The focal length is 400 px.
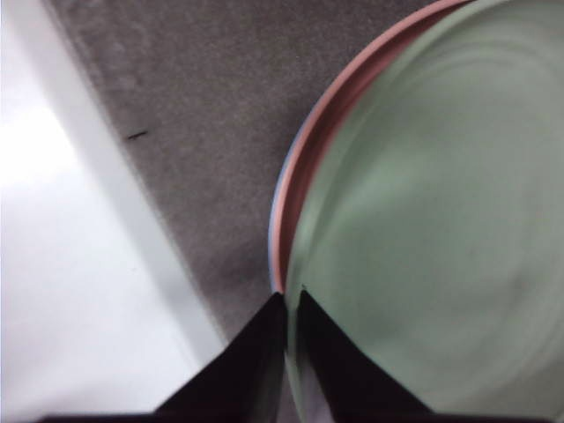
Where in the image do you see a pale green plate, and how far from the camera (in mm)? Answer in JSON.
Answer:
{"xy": [441, 220], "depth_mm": 154}

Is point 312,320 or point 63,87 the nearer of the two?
point 312,320

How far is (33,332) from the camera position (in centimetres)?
18.3

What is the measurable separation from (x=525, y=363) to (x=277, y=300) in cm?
14.1

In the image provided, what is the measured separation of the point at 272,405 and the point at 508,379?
141mm

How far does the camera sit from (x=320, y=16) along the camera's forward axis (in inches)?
7.05

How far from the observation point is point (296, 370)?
11.2 centimetres

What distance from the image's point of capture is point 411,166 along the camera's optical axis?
0.470ft

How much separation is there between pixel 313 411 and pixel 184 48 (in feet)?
0.50

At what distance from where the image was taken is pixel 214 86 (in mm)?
178

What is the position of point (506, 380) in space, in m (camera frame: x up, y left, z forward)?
(-0.079, -0.101, 0.185)

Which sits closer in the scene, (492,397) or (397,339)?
(397,339)

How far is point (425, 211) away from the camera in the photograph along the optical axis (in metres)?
0.15

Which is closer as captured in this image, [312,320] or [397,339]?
[312,320]

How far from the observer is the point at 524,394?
18.4 centimetres

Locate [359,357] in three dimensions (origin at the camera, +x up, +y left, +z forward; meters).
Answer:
(-0.031, -0.015, 0.083)

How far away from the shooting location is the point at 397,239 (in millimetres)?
148

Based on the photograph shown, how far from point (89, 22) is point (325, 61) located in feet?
0.33
